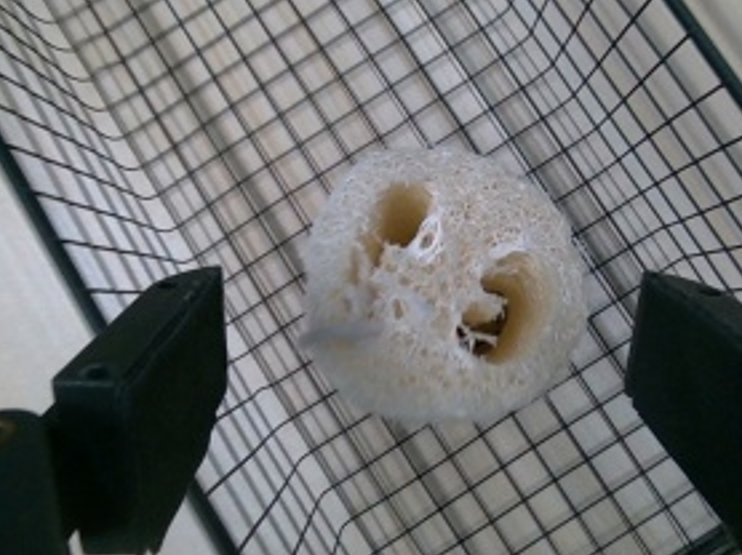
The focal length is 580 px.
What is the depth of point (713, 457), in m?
0.078
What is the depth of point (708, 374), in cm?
7.9
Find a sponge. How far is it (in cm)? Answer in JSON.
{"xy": [441, 302], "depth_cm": 11.8}
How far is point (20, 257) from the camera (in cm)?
21.0
